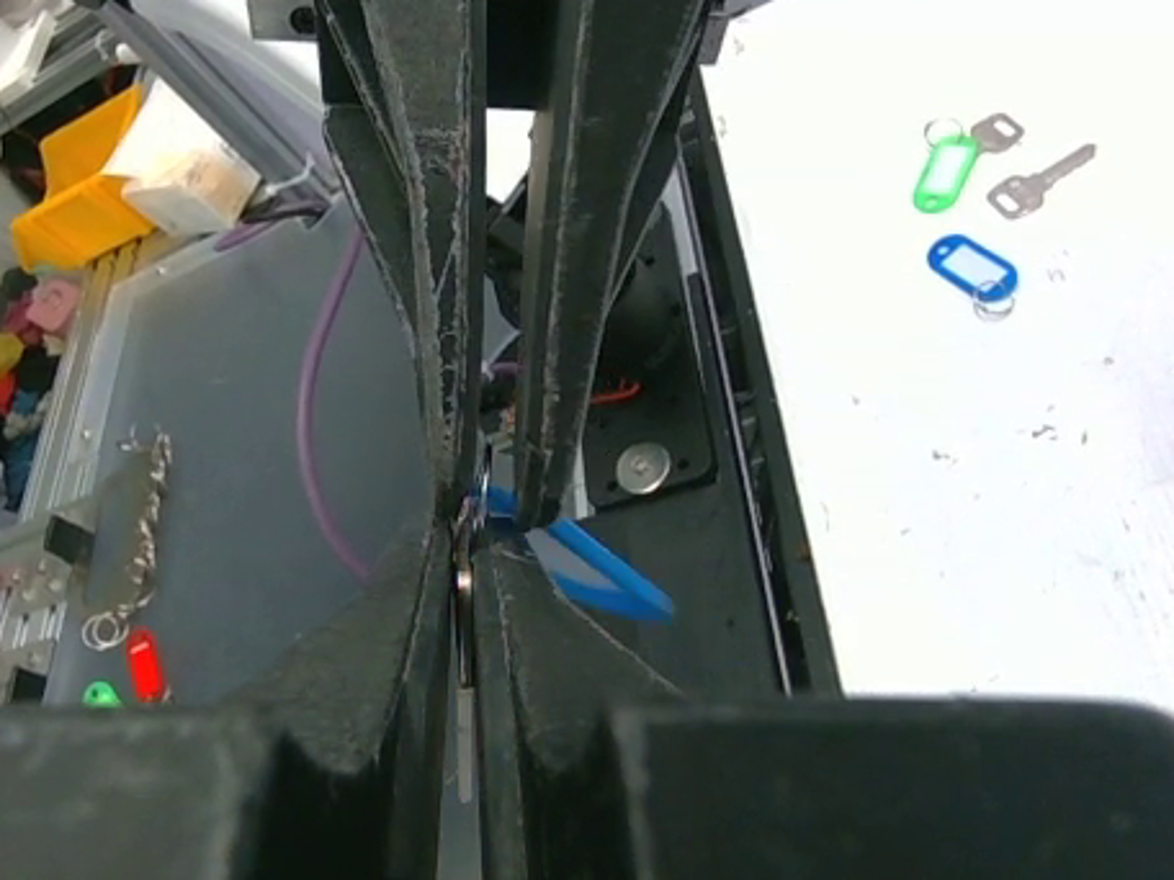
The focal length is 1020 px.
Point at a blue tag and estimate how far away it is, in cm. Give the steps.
Position in the image: (977, 271)
Edges: (932, 246), (1013, 292)
Size in the image = sqrt((1013 - 932)^2 + (292 - 246)^2) = 93 px
Actual size ≈ 4.7 cm
Distance from the camera = focal length * actual size / size in the image = 1020 * 4.7 / 93 = 51.5 cm
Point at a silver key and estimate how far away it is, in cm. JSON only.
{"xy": [1015, 196], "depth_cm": 50.4}
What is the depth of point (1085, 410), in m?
0.43
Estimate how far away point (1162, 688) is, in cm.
37.0
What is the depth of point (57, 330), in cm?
250.5
